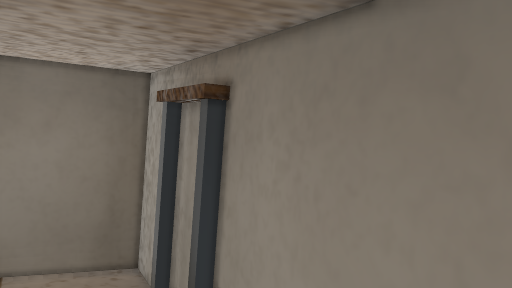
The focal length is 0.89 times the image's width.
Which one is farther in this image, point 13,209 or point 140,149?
point 140,149

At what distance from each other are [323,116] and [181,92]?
685 millimetres

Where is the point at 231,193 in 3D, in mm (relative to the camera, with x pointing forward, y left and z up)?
(1221, 66, -133)

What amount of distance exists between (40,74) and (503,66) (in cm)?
186.9

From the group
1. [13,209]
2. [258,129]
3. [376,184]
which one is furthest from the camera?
[13,209]

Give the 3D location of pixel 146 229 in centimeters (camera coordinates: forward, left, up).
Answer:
(206.4, 49.6, -38.7)

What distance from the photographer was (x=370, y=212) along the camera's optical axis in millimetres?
722

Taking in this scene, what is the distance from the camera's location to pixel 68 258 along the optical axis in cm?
203.9

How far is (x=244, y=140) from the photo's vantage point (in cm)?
116.4

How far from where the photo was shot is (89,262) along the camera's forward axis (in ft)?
6.823

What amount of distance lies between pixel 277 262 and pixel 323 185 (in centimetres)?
23.8

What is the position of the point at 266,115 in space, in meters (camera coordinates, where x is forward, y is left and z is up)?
(1.062, -0.024, 0.066)

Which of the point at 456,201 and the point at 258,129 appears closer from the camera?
the point at 456,201

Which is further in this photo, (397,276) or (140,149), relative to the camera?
(140,149)

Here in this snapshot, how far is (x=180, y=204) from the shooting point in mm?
1624

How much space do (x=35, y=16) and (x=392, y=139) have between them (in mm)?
866

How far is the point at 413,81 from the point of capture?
0.655m

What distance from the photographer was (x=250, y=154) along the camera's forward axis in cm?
112.8

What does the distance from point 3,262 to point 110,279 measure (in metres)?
0.445

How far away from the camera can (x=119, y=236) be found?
2131 mm

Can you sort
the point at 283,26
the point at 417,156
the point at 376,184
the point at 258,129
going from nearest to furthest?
1. the point at 417,156
2. the point at 376,184
3. the point at 283,26
4. the point at 258,129

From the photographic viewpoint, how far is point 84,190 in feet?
6.727

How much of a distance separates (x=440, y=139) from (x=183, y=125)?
115.4 centimetres
